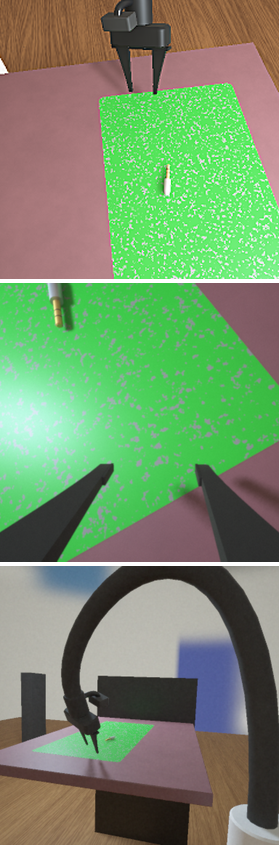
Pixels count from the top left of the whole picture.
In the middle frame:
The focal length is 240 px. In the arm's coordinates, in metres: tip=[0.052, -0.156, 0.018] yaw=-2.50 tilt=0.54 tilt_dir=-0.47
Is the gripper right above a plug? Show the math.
Plug: at (56, 301)
Going straight down, the gripper lands at: (165, 470)
Error right in the image ≈ -0.105 m
Error up in the image ≈ 0.156 m
Image right, in the arm's axes = (cos(yaw), sin(yaw)) = (cos(-2.50), sin(-2.50)) = (-0.801, -0.598)
Image up, in the arm's axes = (-sin(yaw), cos(yaw)) = (0.598, -0.801)
Move = error right · image right + error up · image up = -0.105 · (-0.801, -0.598) + 0.156 · (0.598, -0.801) = (0.177, -0.062) m
New position = tip + move = (0.052, -0.156) + (0.177, -0.062) = (0.229, -0.218) m
Distance to move = √(0.177² + (-0.062)²) = 0.188 m
Lined up (within 0.02 m)? 0.188 ≥ 0.02, so no
